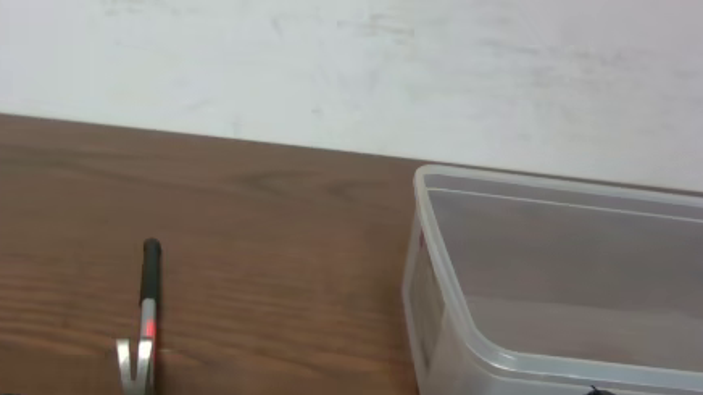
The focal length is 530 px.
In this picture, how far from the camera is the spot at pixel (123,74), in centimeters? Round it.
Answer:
56 centimeters
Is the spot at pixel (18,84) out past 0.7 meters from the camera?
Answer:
no
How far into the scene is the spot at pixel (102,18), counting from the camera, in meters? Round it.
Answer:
0.53 meters
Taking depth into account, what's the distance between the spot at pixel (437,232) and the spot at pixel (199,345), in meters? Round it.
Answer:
0.16 meters
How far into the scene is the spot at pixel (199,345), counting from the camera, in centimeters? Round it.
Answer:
32 centimeters
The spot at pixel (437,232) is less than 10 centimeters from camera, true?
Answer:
no
